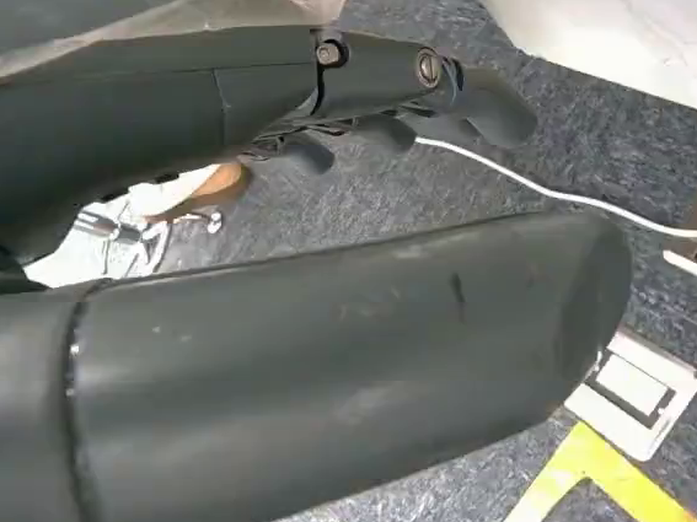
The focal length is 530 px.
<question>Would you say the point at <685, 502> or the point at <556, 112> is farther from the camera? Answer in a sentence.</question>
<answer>It's the point at <556, 112>.</answer>
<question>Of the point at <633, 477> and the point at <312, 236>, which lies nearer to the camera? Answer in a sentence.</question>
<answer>It looks like the point at <633, 477> is nearer.</answer>
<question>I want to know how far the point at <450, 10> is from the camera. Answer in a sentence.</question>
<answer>The depth is 909 mm.</answer>
